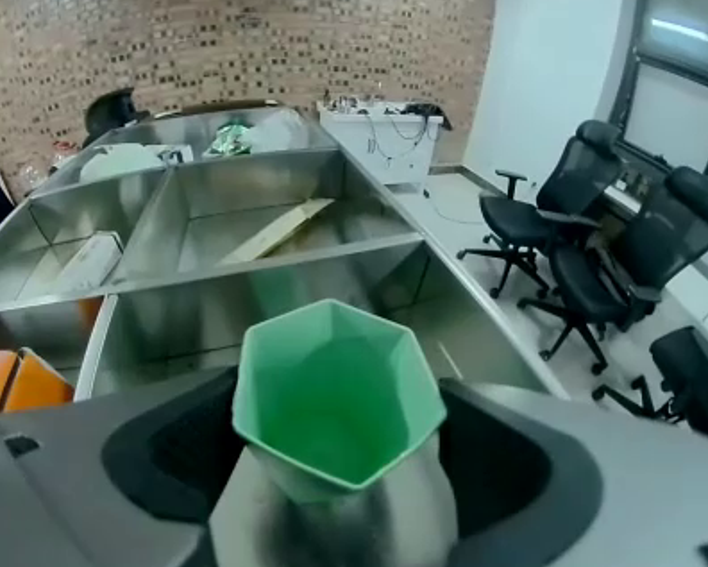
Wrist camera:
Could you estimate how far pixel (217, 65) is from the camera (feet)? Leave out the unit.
5.0
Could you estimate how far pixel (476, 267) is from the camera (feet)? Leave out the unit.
5.9
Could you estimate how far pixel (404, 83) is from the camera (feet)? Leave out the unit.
6.9
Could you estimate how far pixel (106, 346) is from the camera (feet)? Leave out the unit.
0.4
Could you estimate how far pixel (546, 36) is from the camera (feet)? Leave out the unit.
4.6
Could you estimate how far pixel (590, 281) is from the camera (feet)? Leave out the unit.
3.7
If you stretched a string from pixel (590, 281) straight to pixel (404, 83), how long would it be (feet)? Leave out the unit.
7.4
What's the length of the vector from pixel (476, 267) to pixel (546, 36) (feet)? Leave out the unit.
6.9
